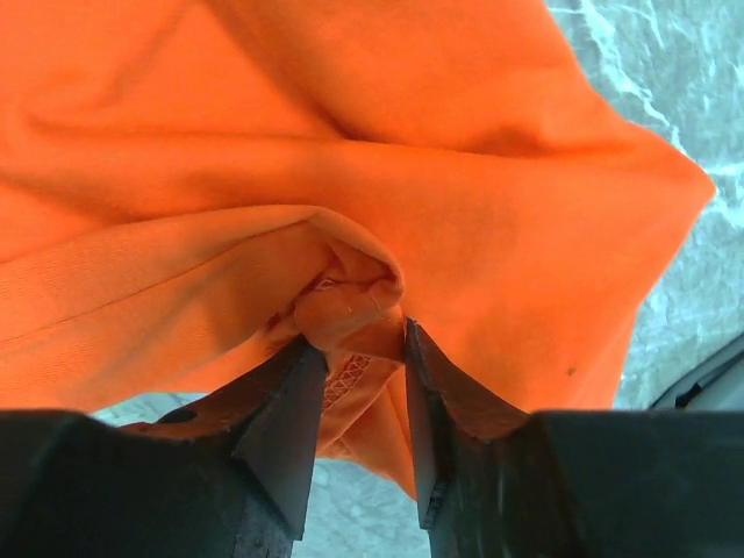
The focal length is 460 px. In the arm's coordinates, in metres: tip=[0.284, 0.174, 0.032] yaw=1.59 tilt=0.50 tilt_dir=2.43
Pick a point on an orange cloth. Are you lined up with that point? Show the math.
Orange cloth: at (230, 173)
Spot straight below the gripper: (364, 333)
Error right in the image ~ -0.033 m
Error up in the image ~ 0.057 m
Image right, in the arm's axes = (cos(yaw), sin(yaw)) = (cos(1.59), sin(1.59)) = (-0.019, 1.000)
Image up, in the arm's axes = (-sin(yaw), cos(yaw)) = (-1.000, -0.019)
Move = error right * image right + error up * image up = -0.033 * (-0.019, 1.000) + 0.057 * (-1.000, -0.019) = (-0.056, -0.034) m
Goal = tip + move = (0.284, 0.174) + (-0.056, -0.034) = (0.228, 0.140) m
Length of the move = sqrt((-0.056)**2 + (-0.034)**2) = 0.066 m
Lined up (within 0.02 m)? 0.066 >= 0.02, so no
